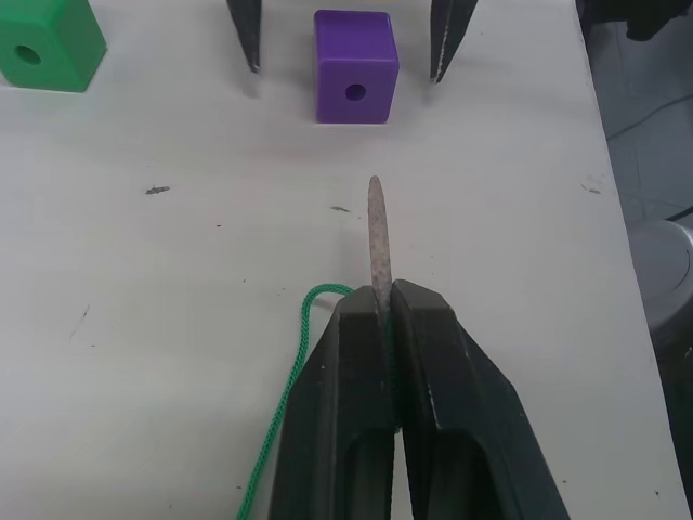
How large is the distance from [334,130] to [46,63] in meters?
0.107

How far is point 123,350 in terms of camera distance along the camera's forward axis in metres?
0.116

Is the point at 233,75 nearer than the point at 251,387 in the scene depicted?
No

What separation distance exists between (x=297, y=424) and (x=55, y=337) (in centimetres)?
9.2

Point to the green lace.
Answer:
[284,404]

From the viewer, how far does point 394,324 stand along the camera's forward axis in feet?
0.280

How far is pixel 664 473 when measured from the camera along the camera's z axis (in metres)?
0.112

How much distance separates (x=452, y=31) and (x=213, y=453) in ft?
0.512

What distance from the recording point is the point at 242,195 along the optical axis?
0.476ft

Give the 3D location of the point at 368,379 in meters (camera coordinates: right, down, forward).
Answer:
(0.003, 0.018, 0.064)

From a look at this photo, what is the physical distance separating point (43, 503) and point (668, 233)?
354 mm

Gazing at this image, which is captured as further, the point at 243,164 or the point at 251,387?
the point at 243,164

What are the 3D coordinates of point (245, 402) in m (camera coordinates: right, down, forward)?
(-0.027, 0.038, 0.112)

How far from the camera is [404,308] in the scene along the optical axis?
8.1 cm

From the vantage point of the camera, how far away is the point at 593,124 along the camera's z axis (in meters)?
0.180

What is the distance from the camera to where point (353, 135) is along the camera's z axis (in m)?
0.163

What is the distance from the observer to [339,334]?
7.3 centimetres

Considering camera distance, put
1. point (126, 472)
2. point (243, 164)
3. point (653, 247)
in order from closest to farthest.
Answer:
point (126, 472) < point (243, 164) < point (653, 247)
